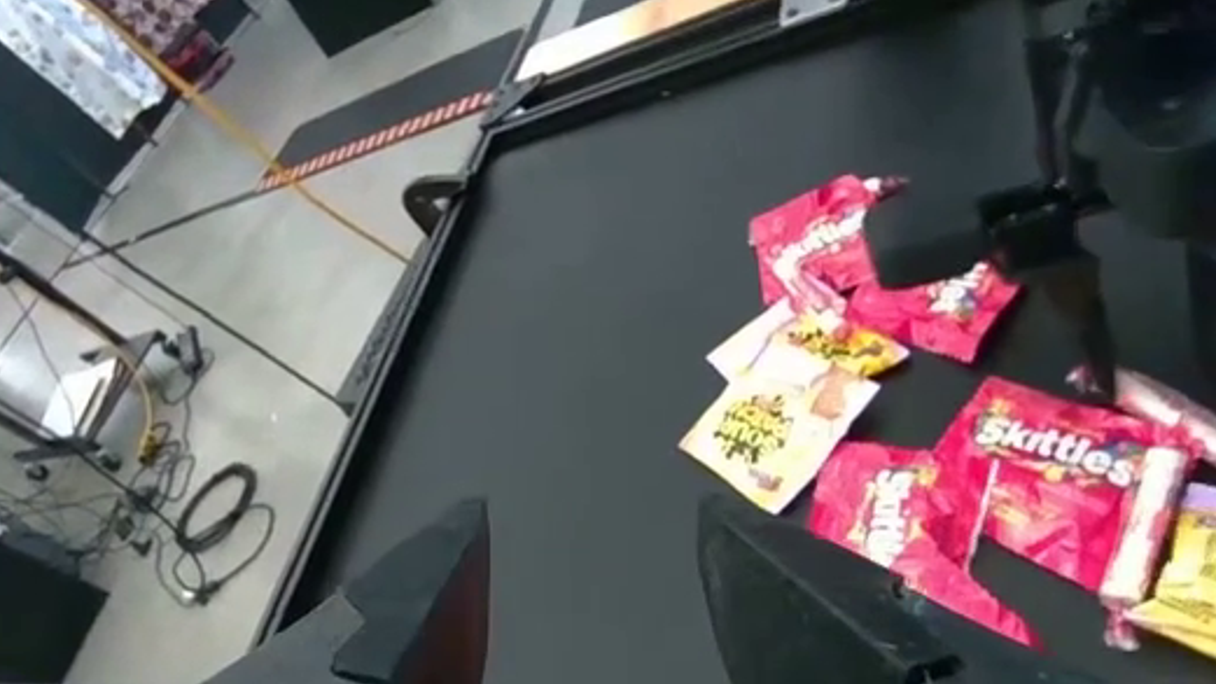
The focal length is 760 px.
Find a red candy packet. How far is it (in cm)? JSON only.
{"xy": [885, 514], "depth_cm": 33.0}
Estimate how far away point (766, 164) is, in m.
0.517
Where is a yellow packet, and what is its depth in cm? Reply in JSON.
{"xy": [762, 437], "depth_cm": 38.6}
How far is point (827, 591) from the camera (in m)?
0.073
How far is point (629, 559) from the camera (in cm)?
39.8
